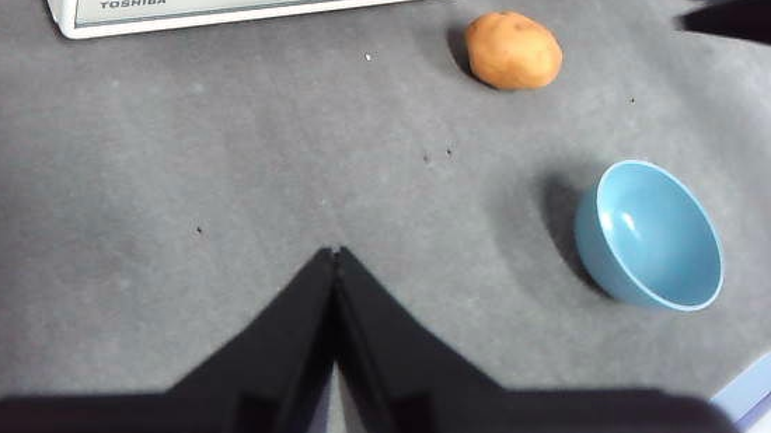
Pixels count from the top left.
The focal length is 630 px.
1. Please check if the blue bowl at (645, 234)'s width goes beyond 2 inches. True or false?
True.
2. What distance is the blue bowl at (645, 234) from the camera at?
21.1 inches.
